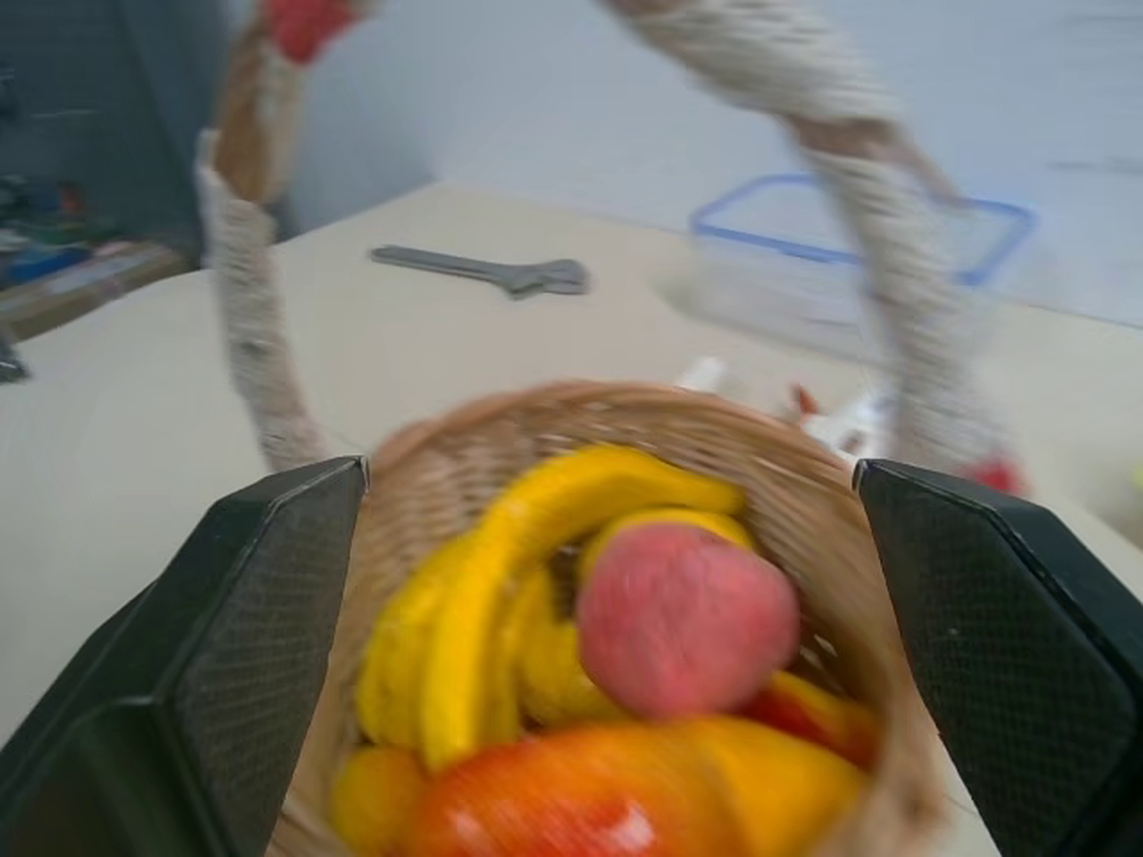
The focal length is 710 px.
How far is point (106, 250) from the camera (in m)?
1.017
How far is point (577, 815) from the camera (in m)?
0.155
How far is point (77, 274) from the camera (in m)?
0.955
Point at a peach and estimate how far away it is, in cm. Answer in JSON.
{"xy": [684, 618], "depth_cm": 19.8}
